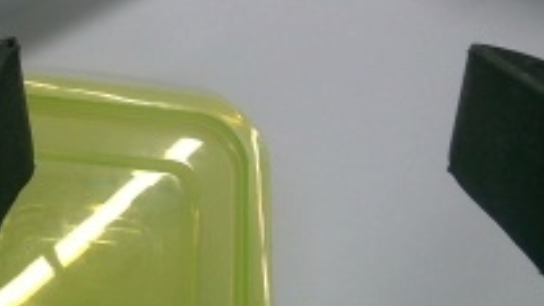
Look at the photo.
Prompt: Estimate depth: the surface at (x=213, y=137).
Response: 0.178m

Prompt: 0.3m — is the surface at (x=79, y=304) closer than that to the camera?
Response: yes

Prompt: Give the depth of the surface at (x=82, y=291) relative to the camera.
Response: 0.158m

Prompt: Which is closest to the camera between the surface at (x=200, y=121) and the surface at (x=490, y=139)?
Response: the surface at (x=490, y=139)

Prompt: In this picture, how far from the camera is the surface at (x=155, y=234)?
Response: 0.166m

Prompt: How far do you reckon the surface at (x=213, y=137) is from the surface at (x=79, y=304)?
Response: 0.062m

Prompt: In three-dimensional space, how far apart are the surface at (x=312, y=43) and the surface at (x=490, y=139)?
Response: 0.174m

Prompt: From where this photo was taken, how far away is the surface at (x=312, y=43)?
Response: 0.267m

